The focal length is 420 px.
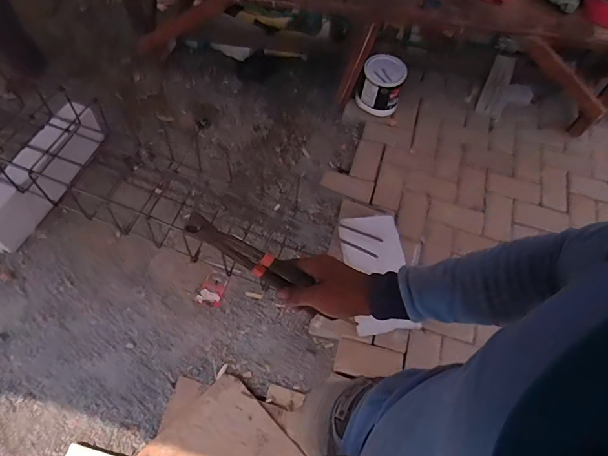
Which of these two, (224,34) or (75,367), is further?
(224,34)

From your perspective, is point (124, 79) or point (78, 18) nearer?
point (124, 79)

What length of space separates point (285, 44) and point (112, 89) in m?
0.827

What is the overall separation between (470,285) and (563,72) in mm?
1588

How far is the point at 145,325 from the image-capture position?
1.401 meters

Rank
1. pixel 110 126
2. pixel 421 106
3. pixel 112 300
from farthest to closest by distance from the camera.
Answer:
pixel 421 106, pixel 110 126, pixel 112 300

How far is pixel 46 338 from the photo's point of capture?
136.0cm

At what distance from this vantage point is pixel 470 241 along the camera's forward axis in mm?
1641

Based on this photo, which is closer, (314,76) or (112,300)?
(112,300)

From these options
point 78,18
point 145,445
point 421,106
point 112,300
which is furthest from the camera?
point 78,18

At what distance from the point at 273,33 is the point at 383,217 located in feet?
3.668

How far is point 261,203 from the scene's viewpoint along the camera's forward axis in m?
1.578

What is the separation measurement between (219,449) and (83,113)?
1.315 meters

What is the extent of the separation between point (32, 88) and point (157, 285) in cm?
89.2

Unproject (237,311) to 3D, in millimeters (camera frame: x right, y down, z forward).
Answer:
(-230, 287, 1445)

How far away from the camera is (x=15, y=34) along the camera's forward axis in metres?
1.660

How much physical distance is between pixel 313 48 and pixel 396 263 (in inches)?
44.66

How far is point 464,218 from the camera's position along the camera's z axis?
167.3 cm

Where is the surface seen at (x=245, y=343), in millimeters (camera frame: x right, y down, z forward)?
(-194, 383, 1399)

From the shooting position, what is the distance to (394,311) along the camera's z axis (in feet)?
1.596

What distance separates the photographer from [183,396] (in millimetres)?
1310

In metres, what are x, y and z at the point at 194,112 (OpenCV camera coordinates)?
(-0.517, -0.543, 1.952)

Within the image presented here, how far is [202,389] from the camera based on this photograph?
1.322 m
